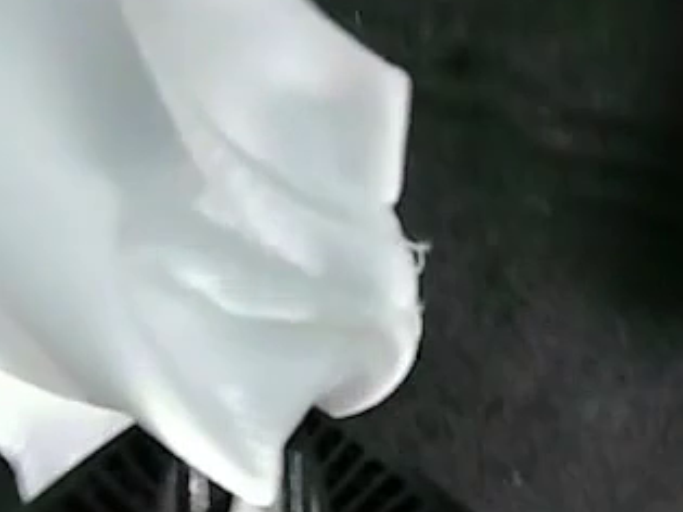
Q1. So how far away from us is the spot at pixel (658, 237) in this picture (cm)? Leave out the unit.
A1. 17.4

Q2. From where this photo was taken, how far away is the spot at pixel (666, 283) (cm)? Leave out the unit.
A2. 17.8

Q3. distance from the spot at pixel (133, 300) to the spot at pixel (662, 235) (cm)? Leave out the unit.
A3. 9.2

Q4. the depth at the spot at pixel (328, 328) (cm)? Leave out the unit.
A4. 14.3

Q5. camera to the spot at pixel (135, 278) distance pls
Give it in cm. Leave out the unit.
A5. 13.9

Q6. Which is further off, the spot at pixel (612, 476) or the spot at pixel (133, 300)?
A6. spot at pixel (612, 476)

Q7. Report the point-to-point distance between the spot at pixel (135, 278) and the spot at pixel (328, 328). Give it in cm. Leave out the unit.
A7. 2.9

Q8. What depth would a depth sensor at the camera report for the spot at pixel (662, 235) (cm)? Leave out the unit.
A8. 17.3

